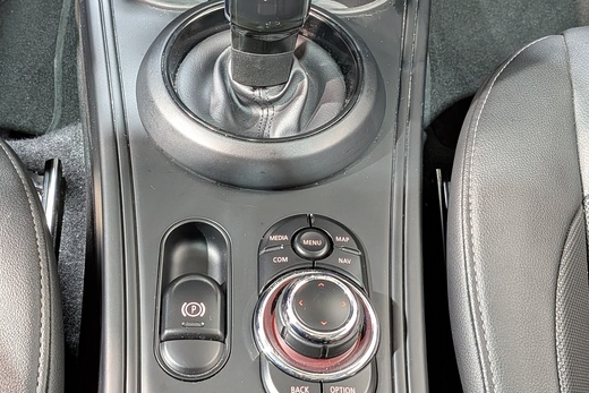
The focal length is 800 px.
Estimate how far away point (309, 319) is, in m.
0.341
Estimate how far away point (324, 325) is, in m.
0.341
